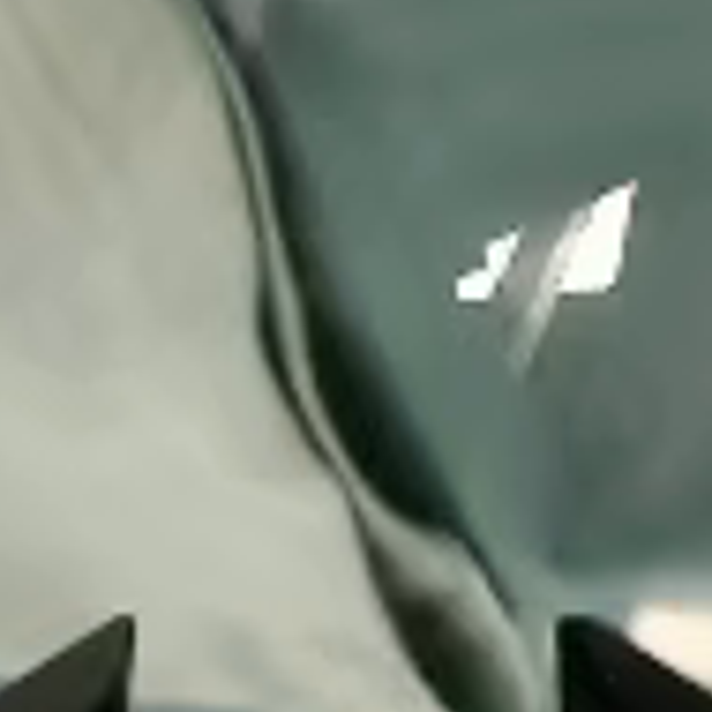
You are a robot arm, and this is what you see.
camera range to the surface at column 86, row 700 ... 7 in.
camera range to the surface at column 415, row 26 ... 6 in.
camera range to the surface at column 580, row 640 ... 7 in.
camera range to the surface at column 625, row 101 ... 6 in.
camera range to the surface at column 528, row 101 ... 6 in.
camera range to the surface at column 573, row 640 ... 7 in.
